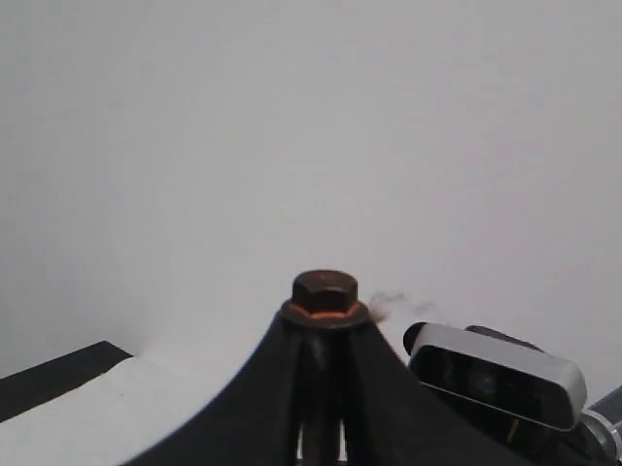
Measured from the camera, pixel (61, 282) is 33.1in away.
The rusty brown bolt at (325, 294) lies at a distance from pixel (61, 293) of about 33.9in.
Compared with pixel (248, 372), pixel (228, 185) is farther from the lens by 25.2in.
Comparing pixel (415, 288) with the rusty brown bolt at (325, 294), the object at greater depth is pixel (415, 288).
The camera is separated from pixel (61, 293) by 33.1in.
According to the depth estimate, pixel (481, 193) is 24.0in from the camera.
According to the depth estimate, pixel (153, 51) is 28.8in from the camera.
